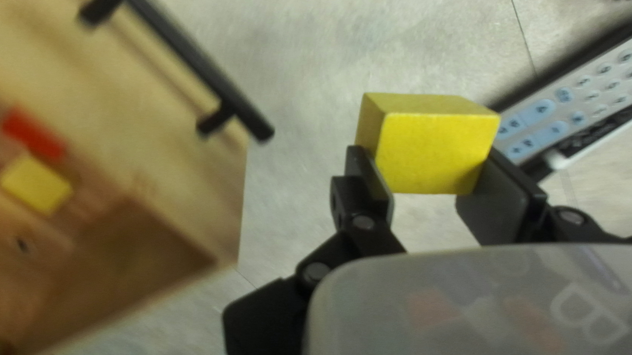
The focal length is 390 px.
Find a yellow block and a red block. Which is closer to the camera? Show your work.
Yellow block: pixel (428, 152), depth: about 14.0 cm
Red block: pixel (34, 135), depth: about 28.9 cm
Depths: 14.0 < 28.9
Closer to the camera: yellow block
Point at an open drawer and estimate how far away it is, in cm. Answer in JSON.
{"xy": [172, 156], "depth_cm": 18.4}
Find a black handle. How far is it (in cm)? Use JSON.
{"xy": [186, 53], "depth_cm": 18.1}
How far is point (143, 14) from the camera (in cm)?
16.9
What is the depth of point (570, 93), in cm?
25.2
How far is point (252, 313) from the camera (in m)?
0.097
